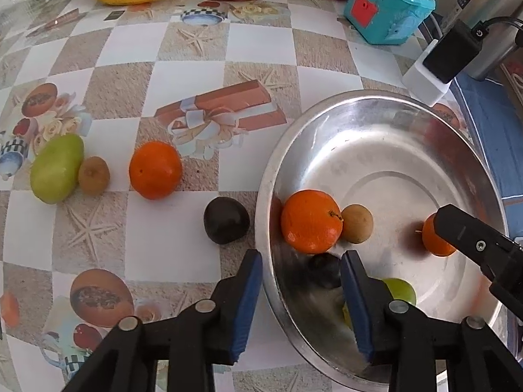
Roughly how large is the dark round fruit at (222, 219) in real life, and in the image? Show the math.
True size ≈ 2.7 cm
Endpoints: (204, 227), (246, 210)
Size in the image = √((246 − 204)² + (227 − 210)²) = 45 px
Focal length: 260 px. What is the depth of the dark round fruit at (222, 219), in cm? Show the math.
Distance from the camera = focal length × true size / size in the image = 260 × 2.7 / 45 = 15.6 cm
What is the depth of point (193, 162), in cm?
17.7
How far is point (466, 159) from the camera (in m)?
0.221
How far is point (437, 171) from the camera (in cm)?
23.1
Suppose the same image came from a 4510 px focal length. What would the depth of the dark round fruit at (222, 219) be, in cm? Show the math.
Distance from the camera = focal length × true size / size in the image = 4510 × 2.7 / 45 = 270.6 cm
